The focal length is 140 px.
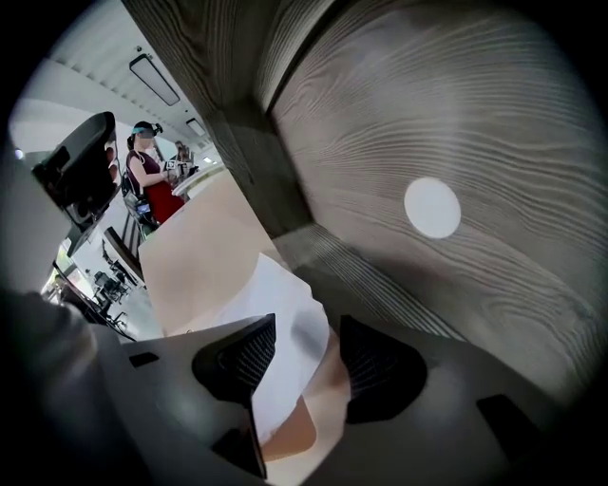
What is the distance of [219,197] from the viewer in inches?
10.37

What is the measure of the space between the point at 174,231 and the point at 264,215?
8.27 inches

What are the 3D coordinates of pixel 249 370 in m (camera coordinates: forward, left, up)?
(0.060, 0.032, -0.068)

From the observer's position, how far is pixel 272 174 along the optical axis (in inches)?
11.73

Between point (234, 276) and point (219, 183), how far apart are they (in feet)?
0.649

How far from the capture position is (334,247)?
259 millimetres

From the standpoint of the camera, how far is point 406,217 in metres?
0.112

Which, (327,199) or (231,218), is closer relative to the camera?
(327,199)

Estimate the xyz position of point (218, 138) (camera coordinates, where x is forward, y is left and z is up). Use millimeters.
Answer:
(232, 189, 227)

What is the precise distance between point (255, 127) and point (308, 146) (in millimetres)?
162

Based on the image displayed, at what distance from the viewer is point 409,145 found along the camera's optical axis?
0.075m

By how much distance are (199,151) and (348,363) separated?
19.694 ft

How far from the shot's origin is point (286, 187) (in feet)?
1.041

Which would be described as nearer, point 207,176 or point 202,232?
point 202,232

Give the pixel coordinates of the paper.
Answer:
[286, 299]

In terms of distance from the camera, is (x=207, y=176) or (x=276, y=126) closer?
(x=276, y=126)

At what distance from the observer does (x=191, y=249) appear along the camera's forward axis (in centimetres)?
25.4

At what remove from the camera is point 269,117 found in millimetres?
238
